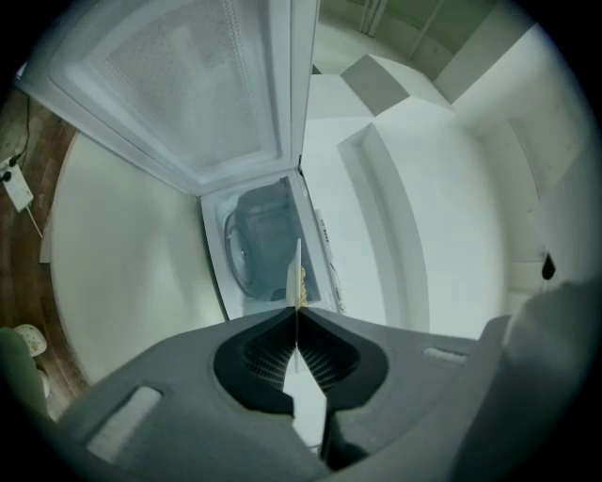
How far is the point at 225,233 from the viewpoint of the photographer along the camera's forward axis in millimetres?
308

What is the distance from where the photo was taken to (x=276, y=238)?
0.549 metres

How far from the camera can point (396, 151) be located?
0.528 metres

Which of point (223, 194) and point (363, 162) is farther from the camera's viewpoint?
point (363, 162)

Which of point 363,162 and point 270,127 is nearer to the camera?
point 270,127

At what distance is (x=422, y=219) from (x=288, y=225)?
0.592 m

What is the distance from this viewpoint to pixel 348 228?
656mm

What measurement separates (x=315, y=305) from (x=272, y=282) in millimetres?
288

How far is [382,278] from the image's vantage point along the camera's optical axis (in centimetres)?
64.7

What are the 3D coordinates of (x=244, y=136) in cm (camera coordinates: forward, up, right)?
(17.3, 15.0, -8.1)

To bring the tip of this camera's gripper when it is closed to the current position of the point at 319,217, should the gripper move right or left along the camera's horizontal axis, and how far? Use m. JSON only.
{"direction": "right", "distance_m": 0.035}

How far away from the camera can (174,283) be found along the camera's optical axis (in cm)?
17.6

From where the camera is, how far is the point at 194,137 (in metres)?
0.138

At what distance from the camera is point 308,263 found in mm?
296

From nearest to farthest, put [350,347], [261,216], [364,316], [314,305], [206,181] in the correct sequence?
[350,347] → [206,181] → [314,305] → [261,216] → [364,316]

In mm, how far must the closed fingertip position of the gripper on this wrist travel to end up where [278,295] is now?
317

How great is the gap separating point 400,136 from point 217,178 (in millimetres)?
840

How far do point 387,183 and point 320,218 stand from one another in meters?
0.550

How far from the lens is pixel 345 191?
0.669m

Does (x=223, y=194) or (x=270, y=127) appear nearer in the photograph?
(x=270, y=127)

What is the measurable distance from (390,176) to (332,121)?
36.6cm

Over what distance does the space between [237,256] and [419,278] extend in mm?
764

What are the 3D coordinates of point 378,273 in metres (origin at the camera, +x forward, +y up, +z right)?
(0.648, -0.169, 0.395)

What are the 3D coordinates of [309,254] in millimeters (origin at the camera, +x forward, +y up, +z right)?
(287, -30, 21)

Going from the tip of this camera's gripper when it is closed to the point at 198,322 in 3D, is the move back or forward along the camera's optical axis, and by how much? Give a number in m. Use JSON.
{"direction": "forward", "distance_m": 0.093}

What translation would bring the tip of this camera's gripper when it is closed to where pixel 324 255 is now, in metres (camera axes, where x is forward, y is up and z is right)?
(0.182, 0.021, 0.045)

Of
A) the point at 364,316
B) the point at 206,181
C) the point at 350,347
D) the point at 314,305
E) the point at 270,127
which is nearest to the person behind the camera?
the point at 350,347
